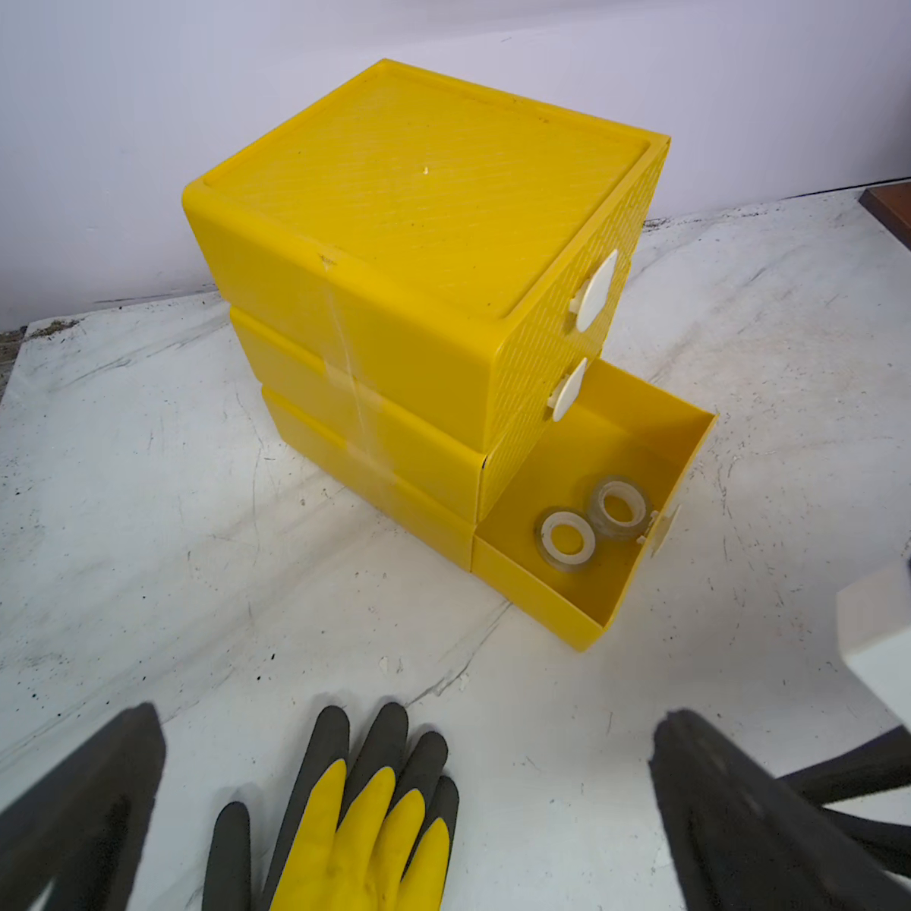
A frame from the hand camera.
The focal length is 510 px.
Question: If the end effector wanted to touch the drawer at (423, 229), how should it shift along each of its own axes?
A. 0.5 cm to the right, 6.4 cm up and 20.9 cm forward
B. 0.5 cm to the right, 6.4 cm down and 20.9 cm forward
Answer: A

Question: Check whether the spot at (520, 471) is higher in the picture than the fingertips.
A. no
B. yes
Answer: B

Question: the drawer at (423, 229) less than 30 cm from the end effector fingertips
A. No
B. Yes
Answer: B

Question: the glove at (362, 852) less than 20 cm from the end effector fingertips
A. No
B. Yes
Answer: A

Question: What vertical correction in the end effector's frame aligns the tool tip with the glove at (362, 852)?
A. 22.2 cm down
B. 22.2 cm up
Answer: A

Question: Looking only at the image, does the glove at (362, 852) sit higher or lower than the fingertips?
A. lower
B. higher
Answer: A

